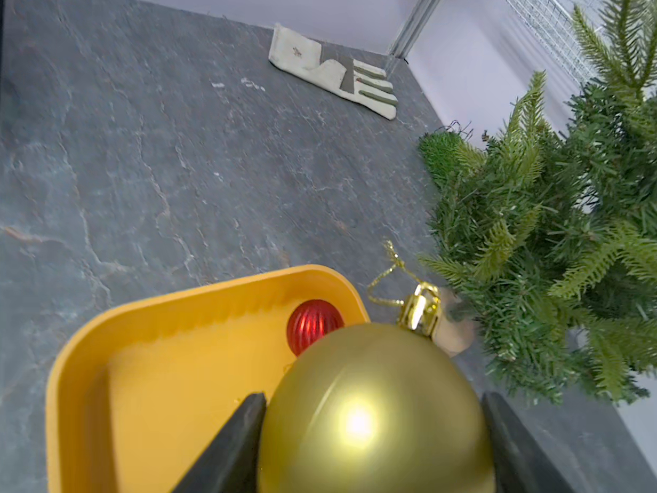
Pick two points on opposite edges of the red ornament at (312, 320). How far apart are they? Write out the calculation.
Actual span: about 5.3 cm
Opposite edges: (287, 338), (334, 306)
Span in pixels = sqrt((334 - 287)^2 + (338 - 306)^2) = 57 px
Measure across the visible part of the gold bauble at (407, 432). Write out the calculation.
Actual span: about 4.8 cm
Opposite edges: (261, 432), (487, 432)
Span in pixels = 487 - 261 = 226 px
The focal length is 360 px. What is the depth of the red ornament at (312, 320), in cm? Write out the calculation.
Distance = focal length * actual span / span in pixels = 360 * 5.3 / 57 = 33.5 cm
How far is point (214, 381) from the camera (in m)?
0.326
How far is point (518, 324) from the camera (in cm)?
26.0
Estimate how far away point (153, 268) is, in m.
0.355
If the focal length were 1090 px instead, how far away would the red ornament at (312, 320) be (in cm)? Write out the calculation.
Distance = focal length * actual span / span in pixels = 1090 * 5.3 / 57 = 101.4 cm
